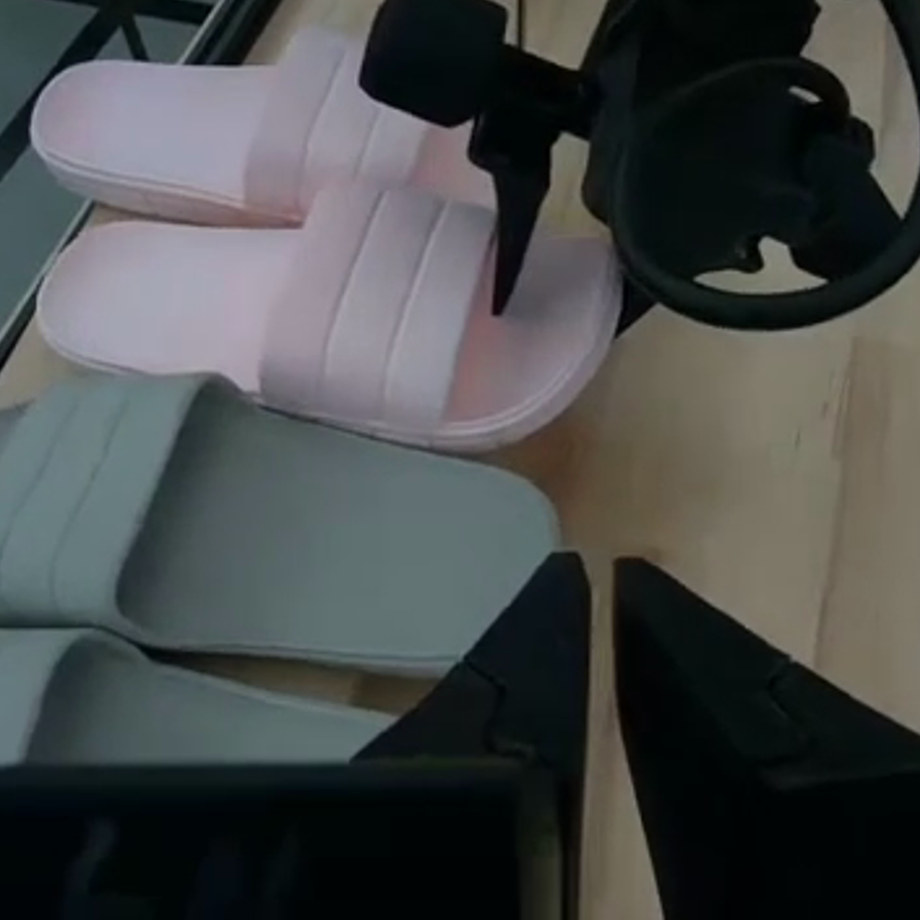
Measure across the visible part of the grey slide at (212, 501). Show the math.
Physical size ≈ 9.6 cm
Opposite edges: (192, 650), (228, 384)
Apparent size = √((228 − 192)² + (650 − 384)²) = 268 px
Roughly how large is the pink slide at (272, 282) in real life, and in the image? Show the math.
Physical size ≈ 23.2 cm
Opposite edges: (83, 236), (599, 362)
Apparent size = √((599 − 83)² + (362 − 236)²) = 531 px
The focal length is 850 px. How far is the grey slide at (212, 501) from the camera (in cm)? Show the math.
Distance from the camera = focal length × physical size ÷ apparent size = 850 × 9.6 ÷ 268 = 30.4 cm
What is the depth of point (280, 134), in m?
0.36
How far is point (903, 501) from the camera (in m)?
0.39
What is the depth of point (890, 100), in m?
0.50
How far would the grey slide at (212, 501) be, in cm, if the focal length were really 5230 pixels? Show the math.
Distance from the camera = focal length × physical size ÷ apparent size = 5230 × 9.6 ÷ 268 = 187.3 cm
